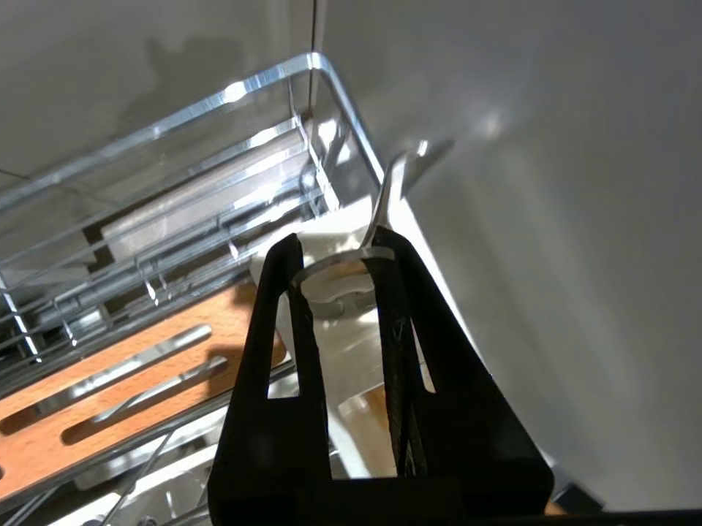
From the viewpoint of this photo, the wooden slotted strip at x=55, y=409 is 0.209 metres away.
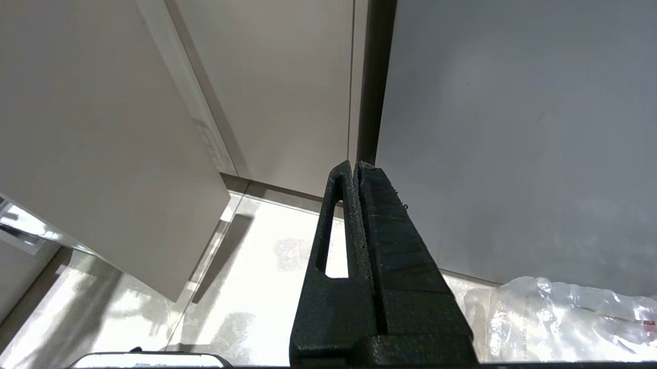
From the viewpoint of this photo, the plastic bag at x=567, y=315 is 0.652 metres away.
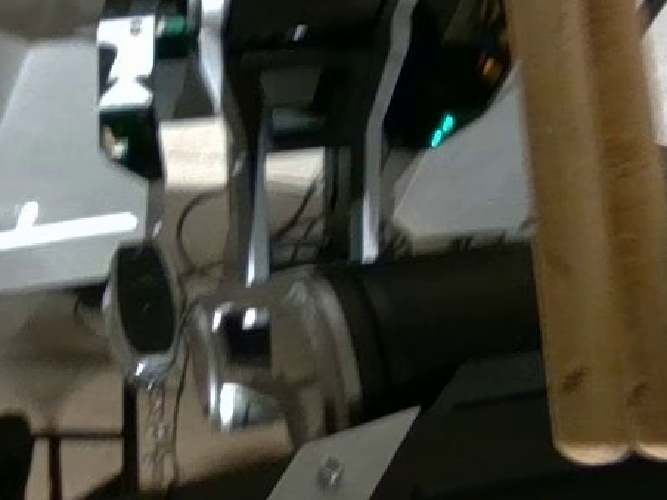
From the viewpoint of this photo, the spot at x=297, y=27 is 0.723 metres away.
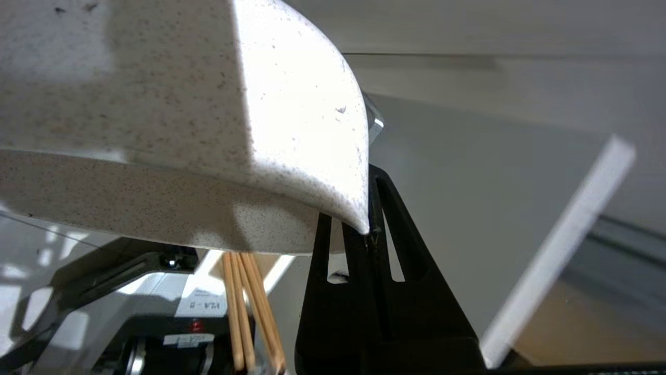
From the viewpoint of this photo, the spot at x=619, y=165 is 0.219 metres away.
